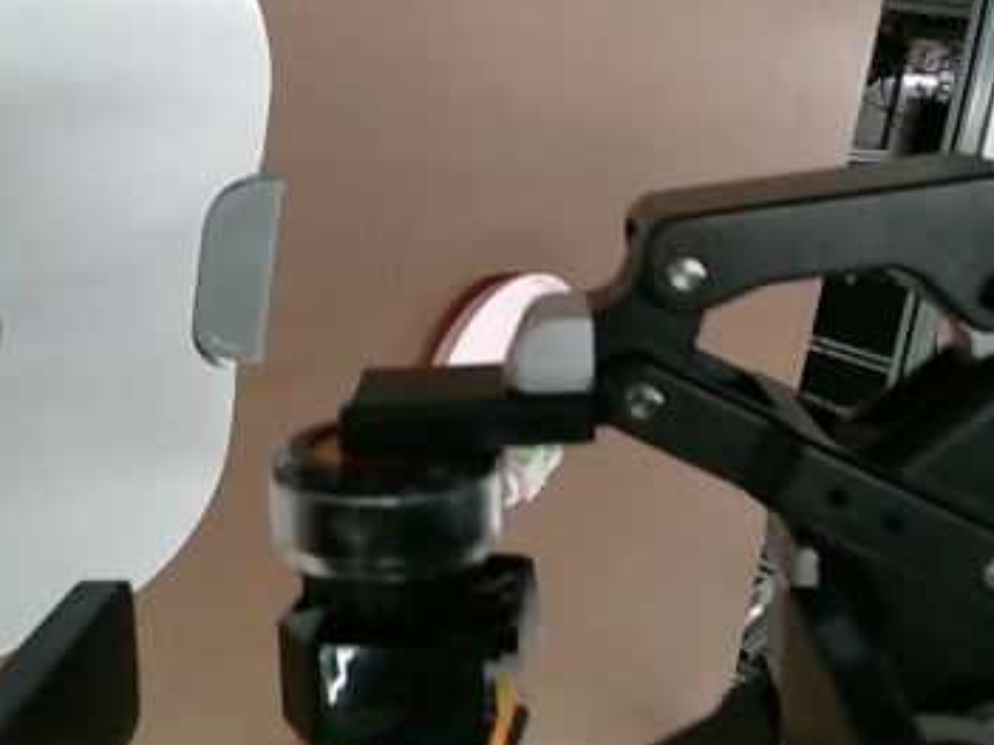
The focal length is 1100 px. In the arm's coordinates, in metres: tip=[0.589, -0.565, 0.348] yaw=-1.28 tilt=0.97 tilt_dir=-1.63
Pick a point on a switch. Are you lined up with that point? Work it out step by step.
Switch: pixel (406, 630)
Spot straight below the gripper: (434, 632)
Gap right in the image ≈ -0.001 m
Gap up in the image ≈ -0.001 m
Image right, in the arm's axes = (cos(yaw), sin(yaw)) = (cos(-1.28), sin(-1.28)) = (0.287, -0.958)
Image up, in the arm's axes = (-sin(yaw), cos(yaw)) = (0.958, 0.287)
Move = gap right × image right + gap up × image up = -0.001 × (0.287, -0.958) + (-0.001) × (0.958, 0.287) = (-0.001, 0.001) m
Target = tip + move = (0.589, -0.565) + (-0.001, 0.001) = (0.588, -0.564) m
Distance to move = √((-0.001)² + 0.001²) = 0.001 m
Lined up (within 0.02 m)? 0.001 < 0.02, so yes
